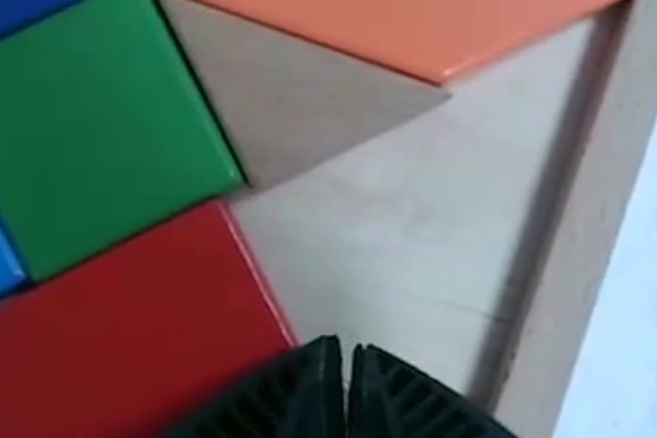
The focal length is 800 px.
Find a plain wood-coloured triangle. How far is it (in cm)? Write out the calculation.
Location: (292, 97)
Edges: (254, 191), (306, 41)
Apparent span = √((306 − 254)² + (191 − 41)²) = 159 px
Actual span ≈ 2.8 cm
Depth = focal length × actual span / apparent span = 800 × 2.8 / 159 = 14.1 cm
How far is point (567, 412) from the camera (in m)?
0.15
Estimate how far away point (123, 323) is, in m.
0.14
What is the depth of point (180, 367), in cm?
13.9
